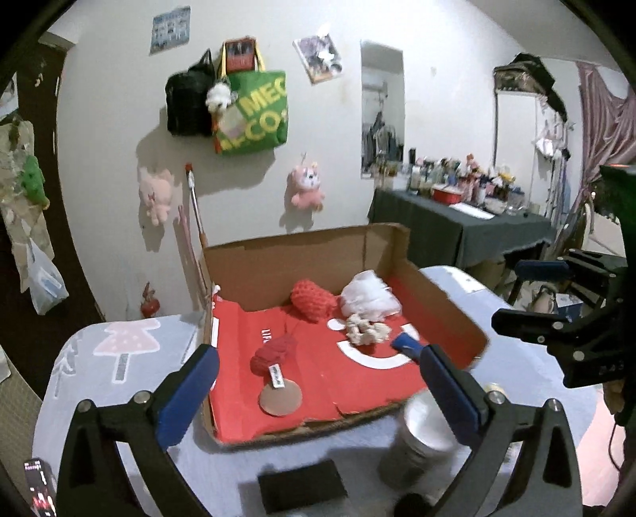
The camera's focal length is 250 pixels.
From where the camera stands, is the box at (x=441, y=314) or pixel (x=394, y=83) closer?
the box at (x=441, y=314)
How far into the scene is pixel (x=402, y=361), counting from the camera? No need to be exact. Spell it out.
thirty-three centimetres
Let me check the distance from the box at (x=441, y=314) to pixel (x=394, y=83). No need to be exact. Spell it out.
one hundred thirty-nine centimetres
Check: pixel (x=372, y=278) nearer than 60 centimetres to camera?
yes
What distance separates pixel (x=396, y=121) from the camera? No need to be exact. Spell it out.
one hundred seventeen centimetres
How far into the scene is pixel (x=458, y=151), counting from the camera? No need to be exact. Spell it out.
one hundred thirty-seven centimetres
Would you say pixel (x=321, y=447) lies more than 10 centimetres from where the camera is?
yes
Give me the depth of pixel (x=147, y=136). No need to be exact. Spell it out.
eighty-one centimetres
